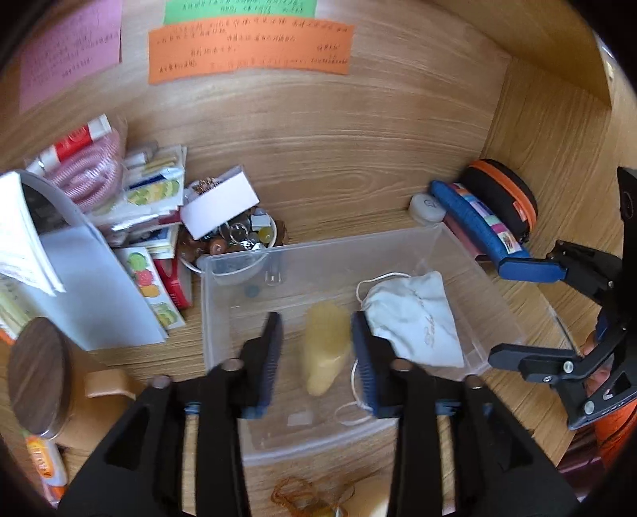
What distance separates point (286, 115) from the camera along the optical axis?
0.760 ft

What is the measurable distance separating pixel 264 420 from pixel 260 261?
142 millimetres

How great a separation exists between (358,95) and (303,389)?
316 millimetres

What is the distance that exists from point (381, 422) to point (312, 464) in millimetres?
88

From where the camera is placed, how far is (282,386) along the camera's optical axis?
0.19 m

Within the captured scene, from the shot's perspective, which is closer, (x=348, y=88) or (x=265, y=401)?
(x=265, y=401)

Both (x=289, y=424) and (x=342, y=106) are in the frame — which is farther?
(x=342, y=106)

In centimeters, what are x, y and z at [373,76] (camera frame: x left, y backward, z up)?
(-6.4, -22.5, 21.3)

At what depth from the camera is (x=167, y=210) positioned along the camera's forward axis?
14.6 centimetres

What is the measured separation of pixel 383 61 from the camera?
21.2cm

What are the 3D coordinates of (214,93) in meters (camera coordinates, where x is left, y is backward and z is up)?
(0.102, -0.184, 0.161)

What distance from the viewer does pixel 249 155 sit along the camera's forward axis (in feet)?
0.82

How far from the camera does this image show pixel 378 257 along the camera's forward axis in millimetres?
260

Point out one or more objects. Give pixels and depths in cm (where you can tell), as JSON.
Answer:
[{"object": "clear plastic box", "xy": [458, 246]}, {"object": "yellow plastic bottle", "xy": [325, 350], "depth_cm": 11.6}]

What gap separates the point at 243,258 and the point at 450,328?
0.20 meters

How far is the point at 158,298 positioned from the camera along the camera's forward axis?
0.18 meters

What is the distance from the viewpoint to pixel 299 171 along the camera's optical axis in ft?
0.94
